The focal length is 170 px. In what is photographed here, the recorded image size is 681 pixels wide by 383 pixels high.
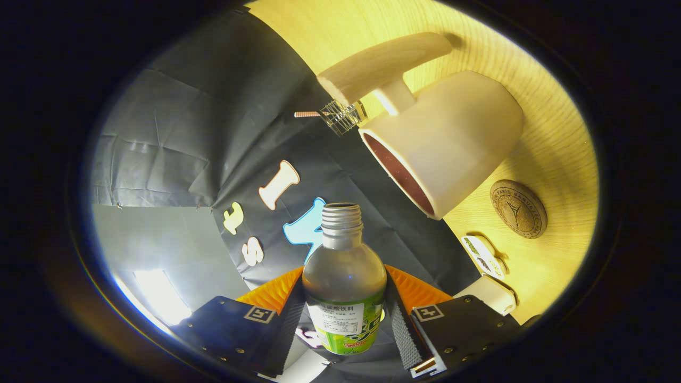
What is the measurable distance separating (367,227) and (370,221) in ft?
0.102

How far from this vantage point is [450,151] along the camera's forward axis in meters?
0.063

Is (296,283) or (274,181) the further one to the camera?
(274,181)

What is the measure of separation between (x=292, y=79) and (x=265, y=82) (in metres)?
0.138

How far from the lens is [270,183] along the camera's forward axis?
0.935 metres

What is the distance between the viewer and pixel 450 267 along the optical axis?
0.507m

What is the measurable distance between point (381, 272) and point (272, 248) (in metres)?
0.923

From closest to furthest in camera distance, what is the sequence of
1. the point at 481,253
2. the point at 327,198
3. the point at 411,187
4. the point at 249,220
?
the point at 411,187 < the point at 481,253 < the point at 327,198 < the point at 249,220

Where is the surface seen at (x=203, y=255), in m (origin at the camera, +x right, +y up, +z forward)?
(-1.238, -0.571, 1.068)

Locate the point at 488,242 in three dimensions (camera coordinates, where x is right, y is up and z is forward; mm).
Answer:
(265, -93, 231)

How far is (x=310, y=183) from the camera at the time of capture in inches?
31.41

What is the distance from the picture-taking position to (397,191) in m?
0.620

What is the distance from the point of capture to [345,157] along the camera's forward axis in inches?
28.75

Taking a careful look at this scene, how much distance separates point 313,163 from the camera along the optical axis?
0.805 m

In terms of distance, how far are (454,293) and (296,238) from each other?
0.771 metres

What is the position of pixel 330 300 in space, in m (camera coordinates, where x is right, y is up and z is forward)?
(-0.010, -0.077, 0.095)

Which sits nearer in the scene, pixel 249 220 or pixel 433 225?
pixel 433 225

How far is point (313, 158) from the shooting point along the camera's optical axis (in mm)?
808

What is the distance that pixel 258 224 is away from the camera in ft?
3.143

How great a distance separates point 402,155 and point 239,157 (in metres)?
1.210

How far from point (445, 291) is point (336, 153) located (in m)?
0.810

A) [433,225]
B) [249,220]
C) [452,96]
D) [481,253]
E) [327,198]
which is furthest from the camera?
[249,220]

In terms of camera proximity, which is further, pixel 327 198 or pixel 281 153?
pixel 281 153
